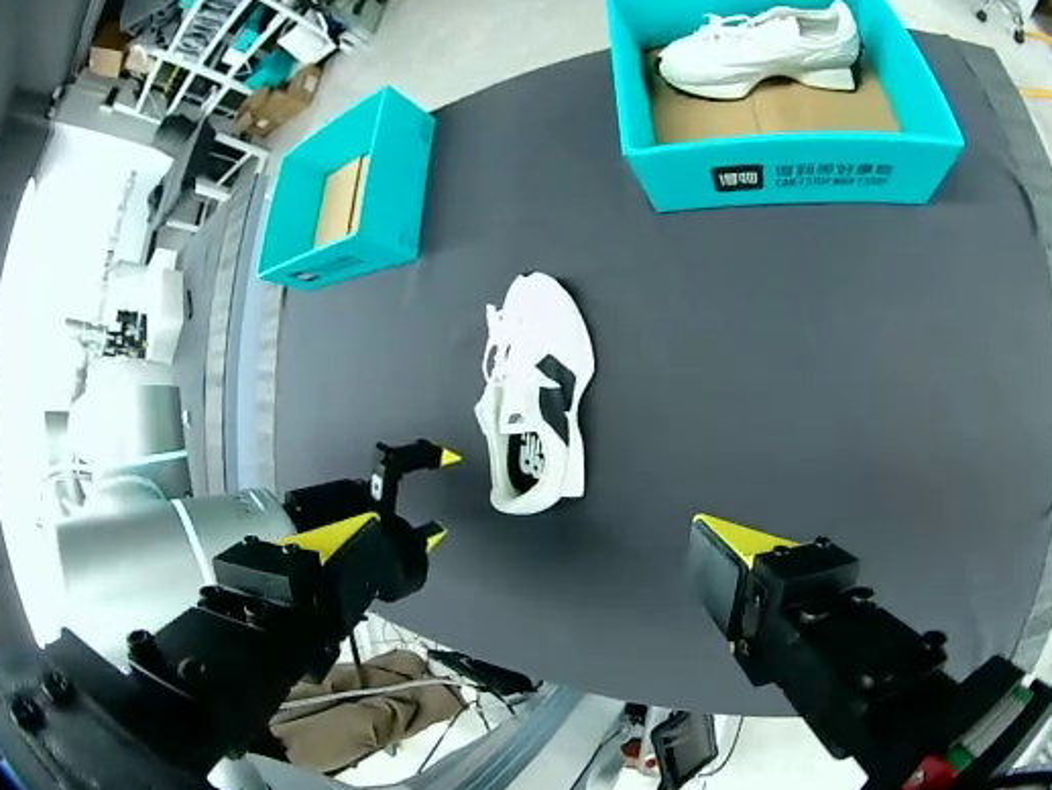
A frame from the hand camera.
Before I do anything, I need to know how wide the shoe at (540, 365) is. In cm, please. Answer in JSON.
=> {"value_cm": 11.3}
